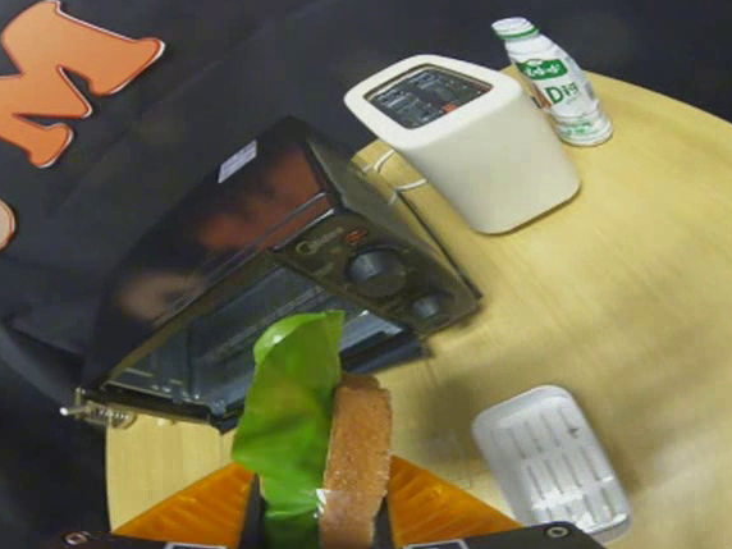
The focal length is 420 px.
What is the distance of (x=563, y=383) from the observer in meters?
0.278

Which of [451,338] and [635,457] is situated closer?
[635,457]

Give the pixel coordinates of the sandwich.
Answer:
[342,461]

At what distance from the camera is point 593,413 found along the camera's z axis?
25.2 cm

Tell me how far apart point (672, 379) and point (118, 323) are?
47.1 cm

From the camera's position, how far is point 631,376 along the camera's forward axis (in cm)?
24.8

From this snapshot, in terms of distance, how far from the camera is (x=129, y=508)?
1.711 ft

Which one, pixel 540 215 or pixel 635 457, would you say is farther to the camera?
pixel 540 215

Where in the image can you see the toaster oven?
(266, 269)

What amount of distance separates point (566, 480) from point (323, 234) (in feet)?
0.810

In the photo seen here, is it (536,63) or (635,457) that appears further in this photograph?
(536,63)

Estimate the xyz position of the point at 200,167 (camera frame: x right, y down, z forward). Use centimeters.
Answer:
(-28.6, -22.5, 68.0)

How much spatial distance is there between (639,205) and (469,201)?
0.516 ft

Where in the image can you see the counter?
(703, 297)

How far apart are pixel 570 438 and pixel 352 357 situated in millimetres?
207

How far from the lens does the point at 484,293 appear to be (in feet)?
1.186

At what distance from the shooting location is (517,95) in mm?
270

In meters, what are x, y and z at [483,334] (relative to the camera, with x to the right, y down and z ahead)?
(0.100, 0.056, 0.342)

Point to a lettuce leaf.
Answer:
(291, 410)

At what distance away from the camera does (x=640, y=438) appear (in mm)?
220

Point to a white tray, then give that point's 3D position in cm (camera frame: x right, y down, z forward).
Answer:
(549, 461), at (13.3, 14.3, 24.4)

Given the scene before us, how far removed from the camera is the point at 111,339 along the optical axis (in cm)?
33.9
